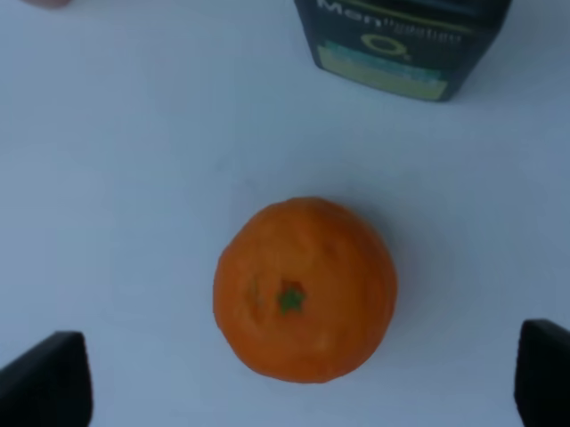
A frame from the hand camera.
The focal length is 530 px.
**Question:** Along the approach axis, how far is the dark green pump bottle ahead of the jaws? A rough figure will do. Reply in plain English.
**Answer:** Looking down the gripper's axis, the fingertips are behind the dark green pump bottle by 8 centimetres.

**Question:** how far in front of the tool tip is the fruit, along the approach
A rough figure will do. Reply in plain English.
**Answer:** The along-axis distance from the fingertips to the fruit works out to 6 centimetres.

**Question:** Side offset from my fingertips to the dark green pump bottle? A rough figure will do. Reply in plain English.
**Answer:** With respect to the gripper tips, the lateral displacement of the dark green pump bottle is 4 centimetres right.

